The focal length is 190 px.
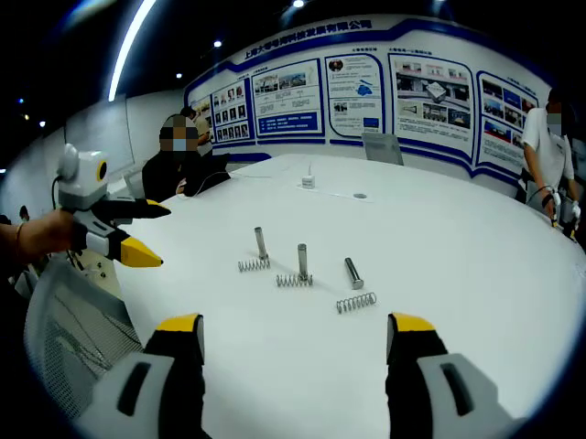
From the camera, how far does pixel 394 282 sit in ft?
0.823

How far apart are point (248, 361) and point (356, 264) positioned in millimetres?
214

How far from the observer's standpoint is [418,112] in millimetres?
1457

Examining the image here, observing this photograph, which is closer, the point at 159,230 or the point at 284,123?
the point at 159,230

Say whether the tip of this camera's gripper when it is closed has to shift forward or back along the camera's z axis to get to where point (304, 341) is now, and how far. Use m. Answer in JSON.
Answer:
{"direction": "forward", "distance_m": 0.062}

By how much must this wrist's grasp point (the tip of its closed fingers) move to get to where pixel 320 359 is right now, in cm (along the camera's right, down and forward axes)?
(2.2, 8.0, 4.1)

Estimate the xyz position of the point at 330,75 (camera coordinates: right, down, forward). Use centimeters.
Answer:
(40.0, -180.2, 175.5)

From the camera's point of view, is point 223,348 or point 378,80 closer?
point 223,348

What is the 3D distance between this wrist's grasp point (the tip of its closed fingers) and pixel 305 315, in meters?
0.108

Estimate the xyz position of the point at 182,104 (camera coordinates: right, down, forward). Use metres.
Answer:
(-2.849, -3.040, 3.472)

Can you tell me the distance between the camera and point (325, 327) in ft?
0.663

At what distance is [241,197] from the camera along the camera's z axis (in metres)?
0.597

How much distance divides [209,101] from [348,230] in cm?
410.5

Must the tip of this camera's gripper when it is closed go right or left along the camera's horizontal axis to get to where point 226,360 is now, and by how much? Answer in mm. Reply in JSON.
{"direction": "left", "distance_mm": 82}

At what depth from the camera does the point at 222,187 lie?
709mm

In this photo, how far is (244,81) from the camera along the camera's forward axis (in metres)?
2.397

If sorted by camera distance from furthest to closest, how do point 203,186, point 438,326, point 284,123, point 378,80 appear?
point 284,123 > point 378,80 > point 203,186 > point 438,326

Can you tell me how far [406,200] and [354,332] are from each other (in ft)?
1.481

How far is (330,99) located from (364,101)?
43.5 cm

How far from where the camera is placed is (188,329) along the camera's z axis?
3.31 inches

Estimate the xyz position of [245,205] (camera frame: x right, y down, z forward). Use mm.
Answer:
(-144, -59, 532)

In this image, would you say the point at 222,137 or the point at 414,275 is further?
the point at 222,137

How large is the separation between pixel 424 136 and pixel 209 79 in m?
3.874

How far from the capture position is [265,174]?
82.5 centimetres

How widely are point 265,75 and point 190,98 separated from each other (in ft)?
8.006

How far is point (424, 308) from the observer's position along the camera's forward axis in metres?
0.199

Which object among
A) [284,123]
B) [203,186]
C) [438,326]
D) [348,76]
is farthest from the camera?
[284,123]
